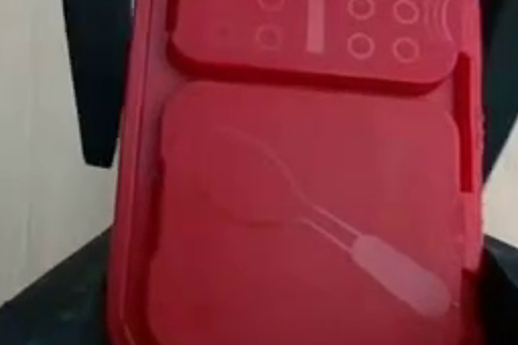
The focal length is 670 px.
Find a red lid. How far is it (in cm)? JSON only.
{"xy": [297, 147], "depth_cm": 8.0}
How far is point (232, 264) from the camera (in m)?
0.077
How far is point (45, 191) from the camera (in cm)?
22.7
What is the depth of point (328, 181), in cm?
8.0
